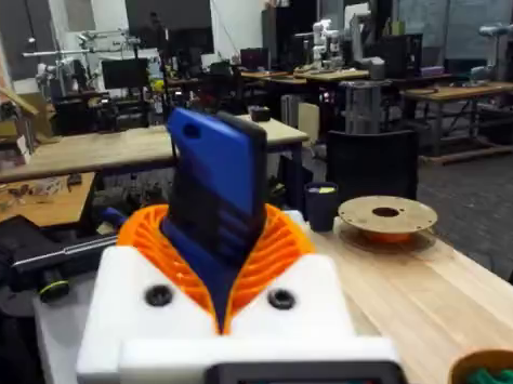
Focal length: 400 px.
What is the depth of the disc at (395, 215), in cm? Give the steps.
True size: about 22.1 cm
Edges: (339, 215), (436, 215)
Size in the image = 436 - 339 = 97 px
Depth = focal length * true size / size in the image = 400 * 22.1 / 97 = 91.1 cm
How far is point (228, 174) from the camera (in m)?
0.167
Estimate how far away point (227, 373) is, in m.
0.109
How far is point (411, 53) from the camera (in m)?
4.557
